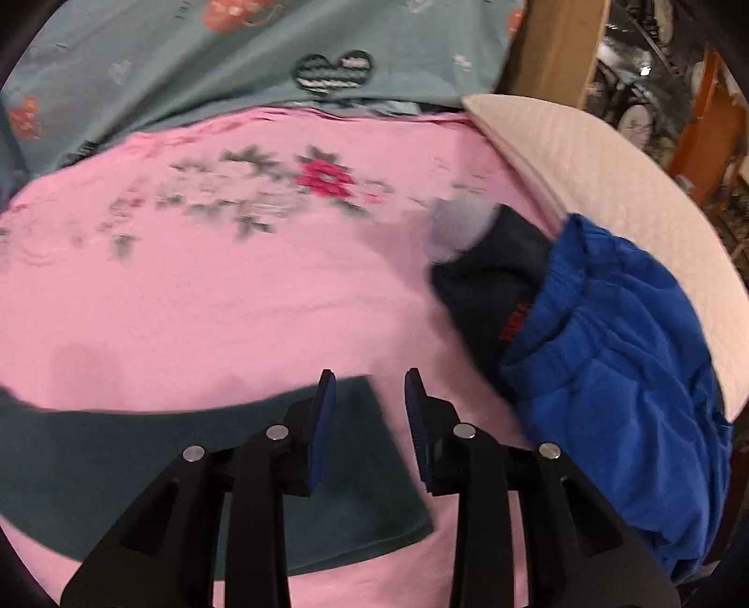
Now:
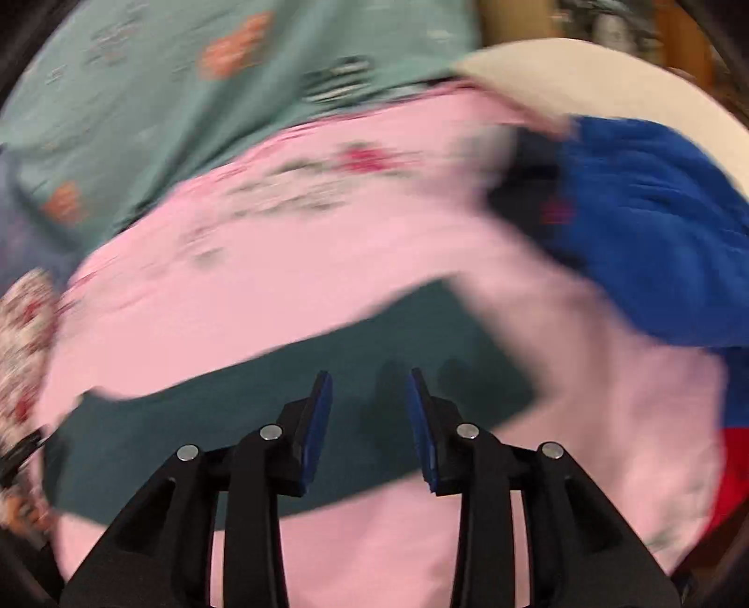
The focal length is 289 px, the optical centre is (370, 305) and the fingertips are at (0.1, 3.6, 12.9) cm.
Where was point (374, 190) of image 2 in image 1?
[318, 221]
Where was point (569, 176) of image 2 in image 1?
[541, 286]
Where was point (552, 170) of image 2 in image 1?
[522, 269]
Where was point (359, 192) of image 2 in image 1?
[301, 219]
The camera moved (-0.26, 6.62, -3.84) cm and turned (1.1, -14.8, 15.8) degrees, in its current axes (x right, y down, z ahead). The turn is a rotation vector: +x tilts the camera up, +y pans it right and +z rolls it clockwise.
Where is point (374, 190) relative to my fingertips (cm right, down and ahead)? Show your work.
Match in image 1: (318, 221)
Lens distortion: too large to triangulate
Depth ≈ 32.2 cm
Right of the camera ≈ 0.4 cm
Down from the camera ≈ -13.6 cm
From the fingertips = (right, down, depth) - fingertips = (0.4, -13.6, 32.2) - (0.1, 3.6, 12.9) = (0.3, -17.2, 19.3) cm
Between the fingers? no
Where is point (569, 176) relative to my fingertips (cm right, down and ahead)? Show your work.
Match in image 1: (541, 286)
Lens distortion: too large to triangulate
Depth ≈ 20.0 cm
Right of the camera ≈ 18.3 cm
Down from the camera ≈ -11.9 cm
From the fingertips = (right, down, depth) - fingertips = (18.3, -11.9, 20.0) - (0.1, 3.6, 12.9) = (18.2, -15.5, 7.1) cm
Between the fingers? no
